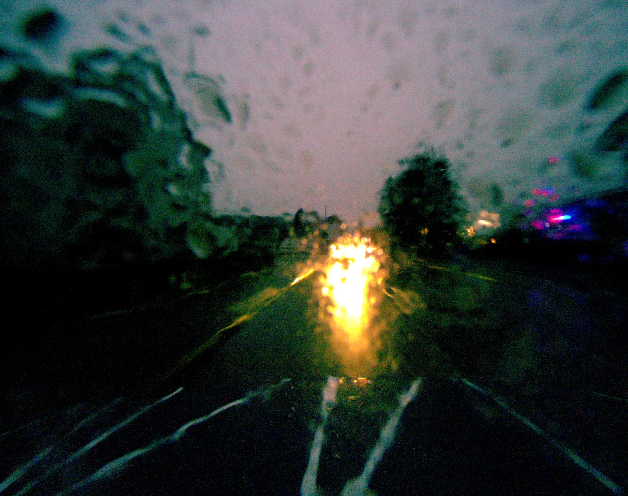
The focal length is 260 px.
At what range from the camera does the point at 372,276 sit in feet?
44.0

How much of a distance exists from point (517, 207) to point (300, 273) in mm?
33197

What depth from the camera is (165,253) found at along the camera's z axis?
1465 centimetres

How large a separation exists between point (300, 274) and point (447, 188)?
2918 cm

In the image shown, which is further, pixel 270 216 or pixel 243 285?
pixel 270 216

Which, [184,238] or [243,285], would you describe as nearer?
[243,285]

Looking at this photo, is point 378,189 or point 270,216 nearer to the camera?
point 378,189

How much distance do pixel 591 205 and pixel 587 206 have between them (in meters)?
0.30

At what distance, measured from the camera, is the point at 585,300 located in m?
7.15

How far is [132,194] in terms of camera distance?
1239 centimetres

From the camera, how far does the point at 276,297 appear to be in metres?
8.58

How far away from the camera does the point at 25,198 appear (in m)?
8.37

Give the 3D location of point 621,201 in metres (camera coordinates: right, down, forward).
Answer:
(16.16, -2.44, 12.13)

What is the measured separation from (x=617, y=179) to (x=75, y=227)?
26056 millimetres

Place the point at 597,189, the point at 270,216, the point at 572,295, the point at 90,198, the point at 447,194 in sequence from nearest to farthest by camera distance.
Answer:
the point at 572,295 → the point at 90,198 → the point at 597,189 → the point at 447,194 → the point at 270,216

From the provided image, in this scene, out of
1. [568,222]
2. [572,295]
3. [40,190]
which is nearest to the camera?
[572,295]

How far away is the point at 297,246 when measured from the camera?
54.1 meters

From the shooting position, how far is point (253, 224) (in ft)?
191

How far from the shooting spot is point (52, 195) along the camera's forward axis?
9031 mm

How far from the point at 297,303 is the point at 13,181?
9.19 m

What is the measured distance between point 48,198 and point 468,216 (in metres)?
42.8

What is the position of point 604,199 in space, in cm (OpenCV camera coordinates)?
(1703, -283, 1363)

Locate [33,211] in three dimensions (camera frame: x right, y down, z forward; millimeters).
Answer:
(-8463, -1091, 8508)
